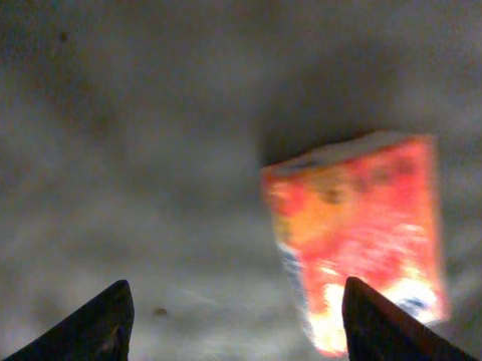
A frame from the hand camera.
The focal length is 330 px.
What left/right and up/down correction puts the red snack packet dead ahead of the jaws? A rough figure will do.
Roughly 4 centimeters right and 2 centimeters up.
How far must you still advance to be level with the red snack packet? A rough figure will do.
Around 2 centimeters to go.
